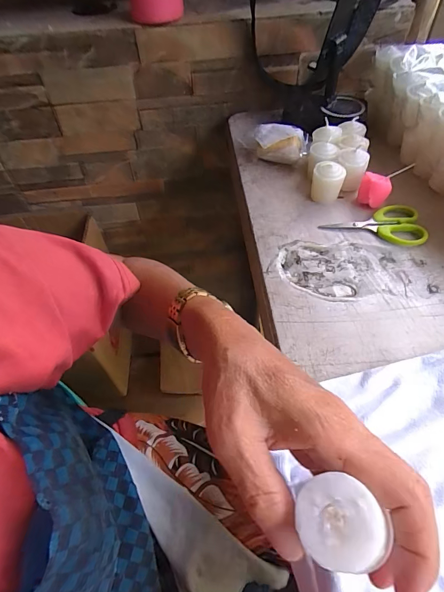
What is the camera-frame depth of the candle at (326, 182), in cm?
45.2
